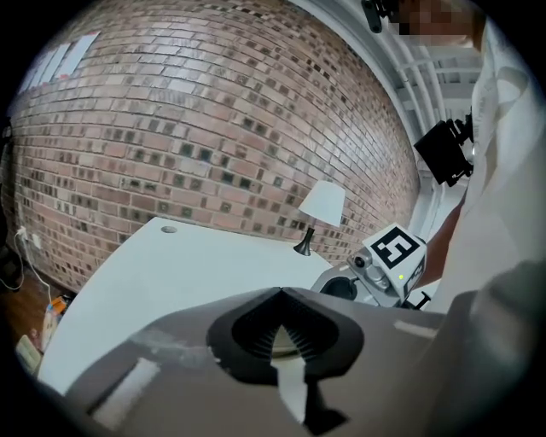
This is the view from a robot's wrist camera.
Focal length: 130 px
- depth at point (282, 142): 532 millimetres.
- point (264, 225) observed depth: 631 millimetres.
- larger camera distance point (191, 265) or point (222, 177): Point (222, 177).
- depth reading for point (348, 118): 621 millimetres.
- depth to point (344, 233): 932 millimetres.
